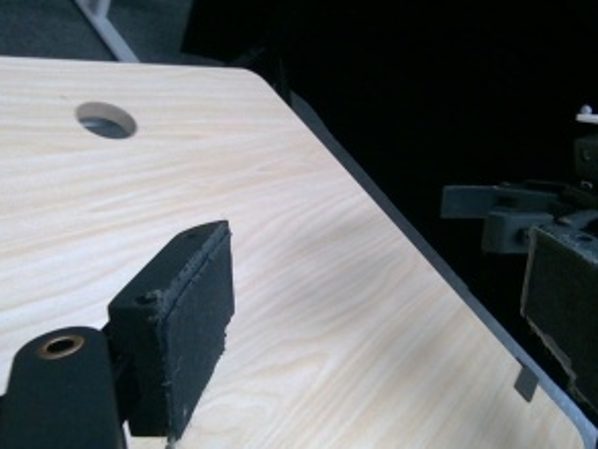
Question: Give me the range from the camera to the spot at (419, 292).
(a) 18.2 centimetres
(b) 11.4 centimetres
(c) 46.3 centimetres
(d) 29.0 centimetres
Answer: (c)

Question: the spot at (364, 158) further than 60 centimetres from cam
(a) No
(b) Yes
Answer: (b)

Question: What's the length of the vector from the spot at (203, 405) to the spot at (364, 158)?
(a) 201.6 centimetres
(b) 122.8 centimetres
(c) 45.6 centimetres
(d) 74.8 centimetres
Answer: (b)

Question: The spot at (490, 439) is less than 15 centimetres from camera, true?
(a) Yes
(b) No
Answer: (b)

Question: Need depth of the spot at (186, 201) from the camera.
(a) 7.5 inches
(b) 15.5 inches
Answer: (b)

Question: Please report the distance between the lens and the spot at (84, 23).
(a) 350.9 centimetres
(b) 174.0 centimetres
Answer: (b)

